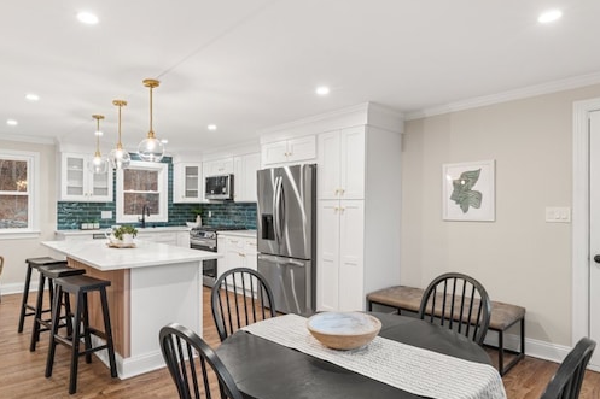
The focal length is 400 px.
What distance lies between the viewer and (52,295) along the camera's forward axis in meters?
3.67

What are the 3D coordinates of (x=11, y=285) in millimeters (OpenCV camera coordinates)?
(-4147, 1230, 5290)

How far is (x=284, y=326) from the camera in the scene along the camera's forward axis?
6.18ft

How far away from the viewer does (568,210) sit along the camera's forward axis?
3394 millimetres

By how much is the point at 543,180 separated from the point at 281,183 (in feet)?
8.33

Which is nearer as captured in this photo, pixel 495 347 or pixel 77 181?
pixel 495 347

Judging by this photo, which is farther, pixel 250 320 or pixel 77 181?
pixel 77 181

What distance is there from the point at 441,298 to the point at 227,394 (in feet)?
10.2

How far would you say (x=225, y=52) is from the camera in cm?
264

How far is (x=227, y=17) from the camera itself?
7.11 feet

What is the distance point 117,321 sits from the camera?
299 centimetres

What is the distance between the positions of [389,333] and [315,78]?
2107mm

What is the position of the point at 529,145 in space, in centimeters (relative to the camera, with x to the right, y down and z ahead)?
(195, -46, 360)

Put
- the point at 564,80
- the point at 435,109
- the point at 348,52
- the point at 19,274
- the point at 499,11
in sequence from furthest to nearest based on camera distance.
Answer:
the point at 19,274
the point at 435,109
the point at 564,80
the point at 348,52
the point at 499,11

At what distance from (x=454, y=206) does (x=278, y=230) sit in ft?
6.28

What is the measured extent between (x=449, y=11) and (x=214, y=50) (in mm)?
1403

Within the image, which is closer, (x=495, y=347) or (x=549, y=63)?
(x=549, y=63)

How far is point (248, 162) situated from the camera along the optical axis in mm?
6111

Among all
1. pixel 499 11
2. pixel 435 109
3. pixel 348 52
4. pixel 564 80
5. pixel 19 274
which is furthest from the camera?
pixel 19 274

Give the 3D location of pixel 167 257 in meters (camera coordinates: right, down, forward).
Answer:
(-1.06, 0.46, 3.04)

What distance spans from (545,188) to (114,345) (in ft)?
12.4

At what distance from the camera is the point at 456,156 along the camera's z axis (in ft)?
13.2

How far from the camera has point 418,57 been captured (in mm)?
2820
